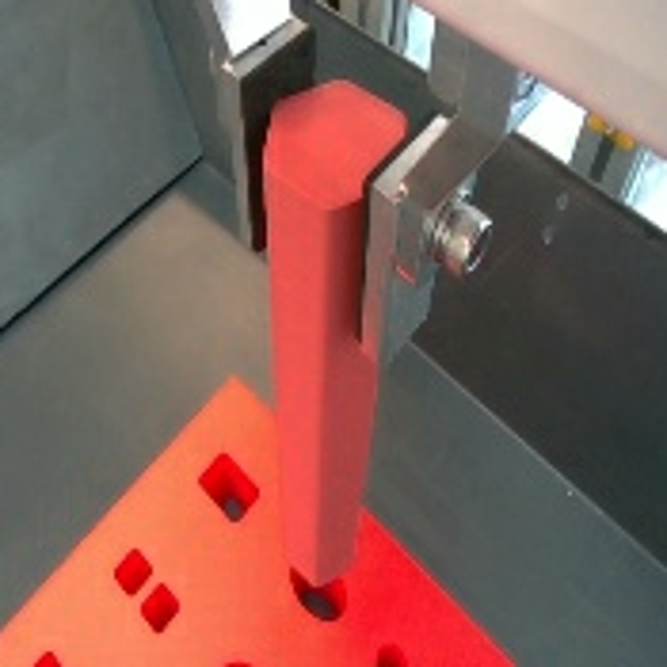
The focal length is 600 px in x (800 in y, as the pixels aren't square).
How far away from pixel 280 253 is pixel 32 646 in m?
0.281

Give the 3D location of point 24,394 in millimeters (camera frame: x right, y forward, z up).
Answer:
(-243, 451, -36)

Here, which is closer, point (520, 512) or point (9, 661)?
point (9, 661)

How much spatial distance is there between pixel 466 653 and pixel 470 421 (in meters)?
0.160

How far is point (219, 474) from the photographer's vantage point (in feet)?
1.281

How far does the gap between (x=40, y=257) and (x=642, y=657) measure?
0.507m

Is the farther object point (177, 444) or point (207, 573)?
point (177, 444)

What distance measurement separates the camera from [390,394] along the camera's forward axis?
0.471m

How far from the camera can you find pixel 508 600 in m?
0.398

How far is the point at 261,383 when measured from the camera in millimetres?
469

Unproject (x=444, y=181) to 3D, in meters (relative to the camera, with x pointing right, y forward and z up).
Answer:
(0.020, 0.113, 0.021)

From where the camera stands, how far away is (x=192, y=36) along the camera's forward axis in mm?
511

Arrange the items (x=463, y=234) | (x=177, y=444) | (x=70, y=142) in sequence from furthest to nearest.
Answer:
(x=70, y=142)
(x=177, y=444)
(x=463, y=234)

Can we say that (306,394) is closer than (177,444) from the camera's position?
Yes

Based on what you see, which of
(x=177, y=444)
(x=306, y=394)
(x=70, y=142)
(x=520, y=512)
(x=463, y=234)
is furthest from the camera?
(x=70, y=142)

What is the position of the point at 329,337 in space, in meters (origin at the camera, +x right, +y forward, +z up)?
(-0.001, 0.140, -0.001)

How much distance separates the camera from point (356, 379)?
156 millimetres

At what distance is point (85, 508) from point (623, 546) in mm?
381

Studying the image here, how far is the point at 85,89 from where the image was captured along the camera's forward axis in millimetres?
515

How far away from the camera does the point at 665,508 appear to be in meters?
0.398

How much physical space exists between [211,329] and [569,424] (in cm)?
28.0

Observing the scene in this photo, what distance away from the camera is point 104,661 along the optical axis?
1.035 ft

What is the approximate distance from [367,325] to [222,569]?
24.9 centimetres
